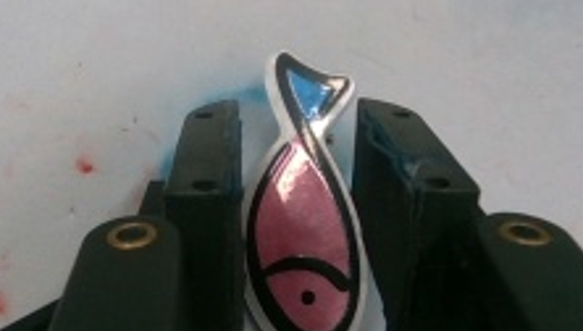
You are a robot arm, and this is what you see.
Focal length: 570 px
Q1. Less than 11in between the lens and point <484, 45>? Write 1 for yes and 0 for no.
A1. 1

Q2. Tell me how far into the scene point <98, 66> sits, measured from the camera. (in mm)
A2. ~120mm.

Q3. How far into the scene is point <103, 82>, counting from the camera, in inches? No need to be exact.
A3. ~5in.

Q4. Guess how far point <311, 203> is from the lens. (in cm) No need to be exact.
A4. ~9cm.

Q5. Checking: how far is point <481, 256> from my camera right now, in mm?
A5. ~74mm.

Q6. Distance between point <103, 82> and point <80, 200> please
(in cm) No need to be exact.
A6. ~3cm.

